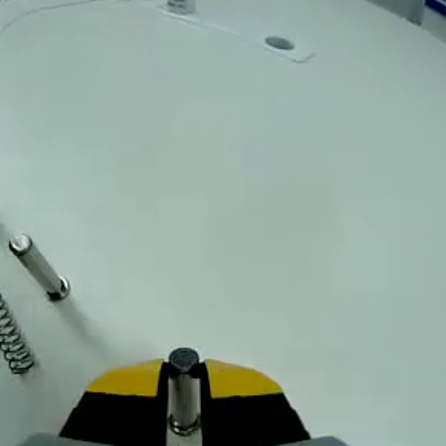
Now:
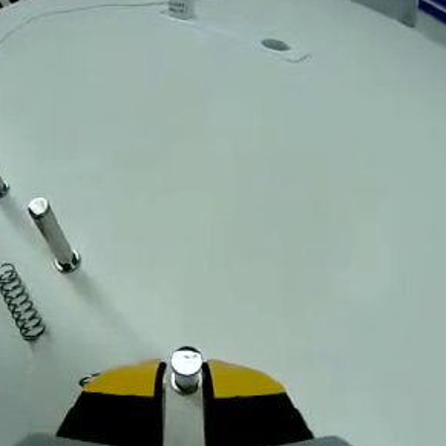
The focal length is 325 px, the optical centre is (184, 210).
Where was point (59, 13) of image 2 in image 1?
[54, 7]
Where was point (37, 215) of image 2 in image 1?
[20, 251]
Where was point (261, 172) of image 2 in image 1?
[262, 189]
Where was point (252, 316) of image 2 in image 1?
[249, 350]
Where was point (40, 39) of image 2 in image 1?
[33, 36]
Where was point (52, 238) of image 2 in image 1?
[38, 270]
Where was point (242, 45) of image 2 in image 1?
[245, 43]
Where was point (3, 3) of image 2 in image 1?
out of view
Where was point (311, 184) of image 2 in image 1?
[316, 202]
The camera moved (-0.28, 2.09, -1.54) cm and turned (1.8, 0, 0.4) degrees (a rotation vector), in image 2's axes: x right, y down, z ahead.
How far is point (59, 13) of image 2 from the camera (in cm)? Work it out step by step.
Match in image 1: (54, 7)
Lens distortion: too large to triangulate
Depth: about 51.3 cm
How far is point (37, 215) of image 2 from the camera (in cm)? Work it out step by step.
Match in image 1: (20, 251)
Lens distortion: too large to triangulate
Depth: about 14.9 cm
